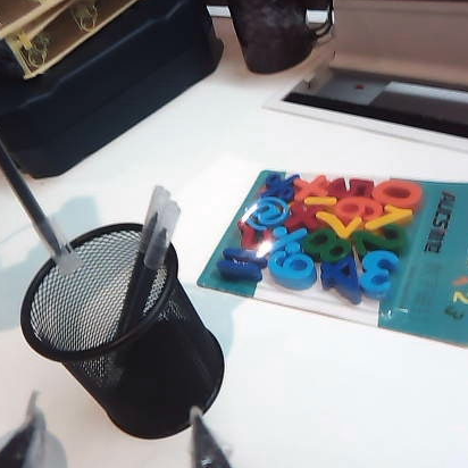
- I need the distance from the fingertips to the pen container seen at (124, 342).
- approximately 14.8 cm
